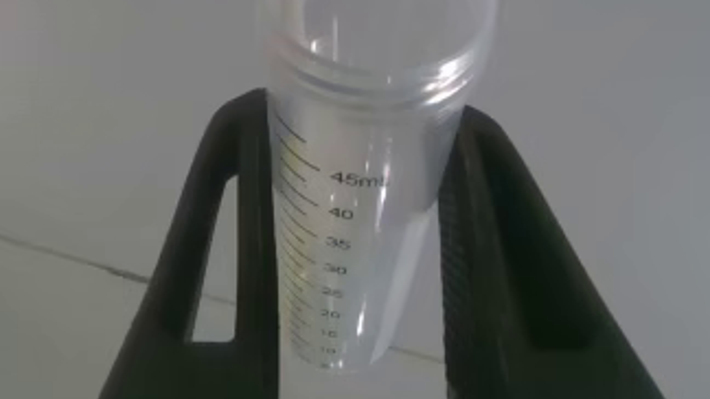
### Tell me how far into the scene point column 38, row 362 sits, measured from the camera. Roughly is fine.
0.46 m, roughly.

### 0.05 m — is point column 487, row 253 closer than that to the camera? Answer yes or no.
No.

